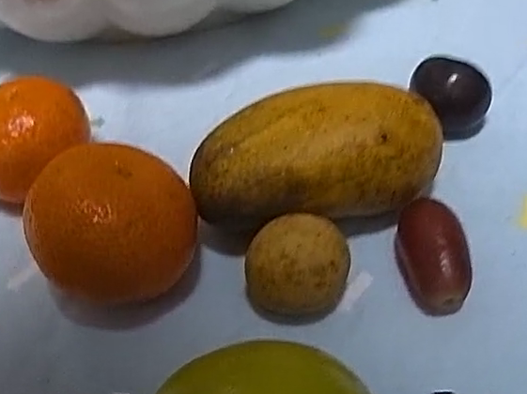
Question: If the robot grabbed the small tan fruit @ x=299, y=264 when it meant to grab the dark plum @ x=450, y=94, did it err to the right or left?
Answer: left

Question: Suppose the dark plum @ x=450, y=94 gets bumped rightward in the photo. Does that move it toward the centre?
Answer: no

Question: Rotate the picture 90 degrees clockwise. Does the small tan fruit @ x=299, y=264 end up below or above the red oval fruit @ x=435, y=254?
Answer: above

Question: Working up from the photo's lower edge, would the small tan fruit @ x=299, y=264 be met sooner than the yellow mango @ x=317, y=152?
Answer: yes

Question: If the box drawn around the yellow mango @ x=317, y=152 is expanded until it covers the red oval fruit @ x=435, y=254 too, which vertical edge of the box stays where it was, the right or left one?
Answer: left

